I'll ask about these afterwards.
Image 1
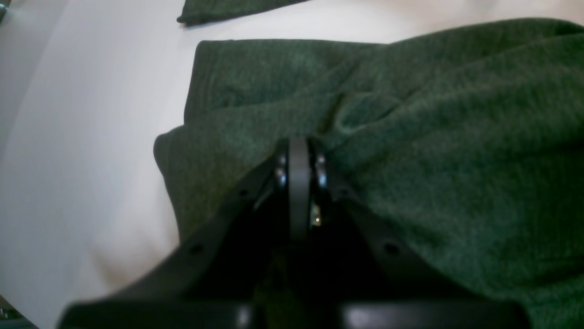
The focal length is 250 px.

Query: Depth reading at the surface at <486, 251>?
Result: Looking through the camera, the surface at <486, 251> is about 10.3 cm away.
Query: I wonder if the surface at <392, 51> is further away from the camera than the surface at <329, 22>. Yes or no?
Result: no
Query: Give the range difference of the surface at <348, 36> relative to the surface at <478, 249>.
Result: The depth offset of the surface at <348, 36> relative to the surface at <478, 249> is 6.7 cm.
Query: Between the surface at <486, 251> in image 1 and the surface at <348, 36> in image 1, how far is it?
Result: Between the surface at <348, 36> in image 1 and the surface at <486, 251> in image 1, the distance is 14.9 cm.
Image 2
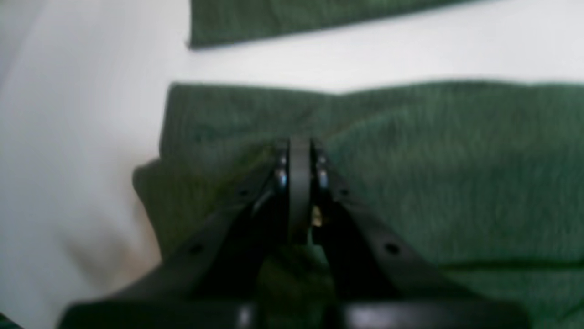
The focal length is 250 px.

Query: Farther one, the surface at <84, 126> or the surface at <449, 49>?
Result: Of the surface at <84, 126> and the surface at <449, 49>, the more remote from the camera is the surface at <84, 126>.
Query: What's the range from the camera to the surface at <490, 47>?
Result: The distance between the lens and the surface at <490, 47> is 16.8 cm.
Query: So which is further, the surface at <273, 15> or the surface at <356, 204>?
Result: Of the pair the surface at <273, 15> and the surface at <356, 204>, the one farther out is the surface at <273, 15>.
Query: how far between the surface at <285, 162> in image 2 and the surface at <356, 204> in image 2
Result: Measured point to point, the surface at <285, 162> in image 2 and the surface at <356, 204> in image 2 are 3.8 cm apart.
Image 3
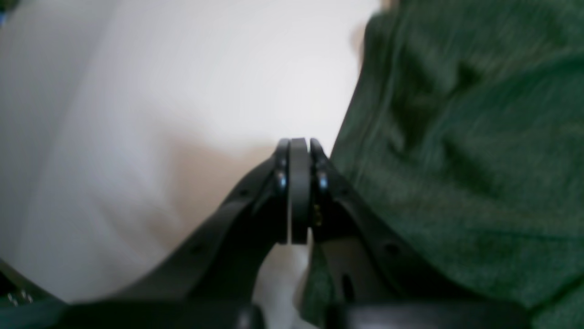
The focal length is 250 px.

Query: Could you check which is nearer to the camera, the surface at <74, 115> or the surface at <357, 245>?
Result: Between the surface at <74, 115> and the surface at <357, 245>, the one more in the foreground is the surface at <357, 245>.
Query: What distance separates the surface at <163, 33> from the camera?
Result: The surface at <163, 33> is at a depth of 22.2 cm.
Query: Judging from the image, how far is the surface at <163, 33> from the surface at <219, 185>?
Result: The real-world distance between the surface at <163, 33> and the surface at <219, 185> is approximately 14.9 cm.
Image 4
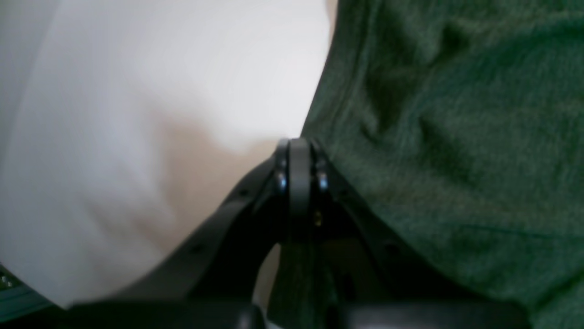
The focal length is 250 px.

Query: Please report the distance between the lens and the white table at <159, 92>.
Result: The z-distance from the camera to the white table at <159, 92> is 19.1 cm.
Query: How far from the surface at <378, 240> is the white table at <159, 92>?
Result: The white table at <159, 92> and the surface at <378, 240> are 19.5 cm apart.
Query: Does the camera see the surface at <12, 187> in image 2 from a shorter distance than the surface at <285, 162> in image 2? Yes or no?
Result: no
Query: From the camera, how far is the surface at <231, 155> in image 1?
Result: The surface at <231, 155> in image 1 is at a depth of 14.3 cm.
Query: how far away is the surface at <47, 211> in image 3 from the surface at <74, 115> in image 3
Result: The surface at <74, 115> in image 3 and the surface at <47, 211> in image 3 sit about 11.3 cm from each other.
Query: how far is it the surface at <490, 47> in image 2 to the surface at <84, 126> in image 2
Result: The surface at <84, 126> in image 2 lies at a distance from the surface at <490, 47> in image 2 of about 34.8 cm.
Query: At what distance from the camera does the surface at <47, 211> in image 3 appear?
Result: The surface at <47, 211> in image 3 is at a depth of 26.9 cm.
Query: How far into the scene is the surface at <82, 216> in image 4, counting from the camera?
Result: The surface at <82, 216> in image 4 has a depth from the camera of 22.0 cm.
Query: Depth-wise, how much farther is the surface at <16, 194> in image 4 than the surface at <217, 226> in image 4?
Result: Relative to the camera, the surface at <16, 194> in image 4 is deeper than the surface at <217, 226> in image 4 by 17.5 cm.
